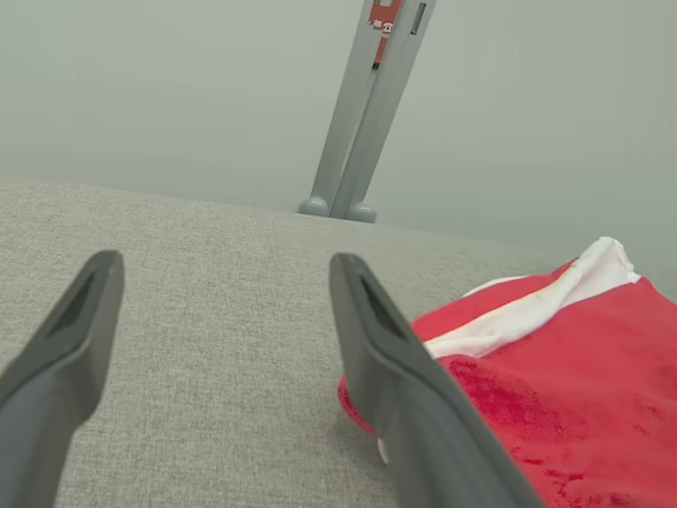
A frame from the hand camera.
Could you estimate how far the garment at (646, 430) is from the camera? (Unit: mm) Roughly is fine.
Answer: 228 millimeters
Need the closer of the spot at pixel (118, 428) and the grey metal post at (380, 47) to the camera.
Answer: the spot at pixel (118, 428)
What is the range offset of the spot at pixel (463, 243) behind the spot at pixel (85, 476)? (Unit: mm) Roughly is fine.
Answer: 264 millimeters
